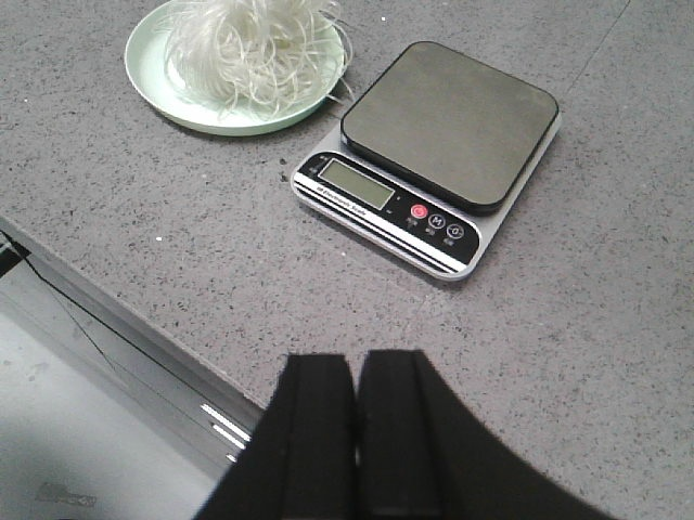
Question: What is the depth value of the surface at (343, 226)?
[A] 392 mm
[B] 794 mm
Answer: A

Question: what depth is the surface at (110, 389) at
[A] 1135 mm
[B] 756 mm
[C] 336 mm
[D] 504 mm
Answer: A

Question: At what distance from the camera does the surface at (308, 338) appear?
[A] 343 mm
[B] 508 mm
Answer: A

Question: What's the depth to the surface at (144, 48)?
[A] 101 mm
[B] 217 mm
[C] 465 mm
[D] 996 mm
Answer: C

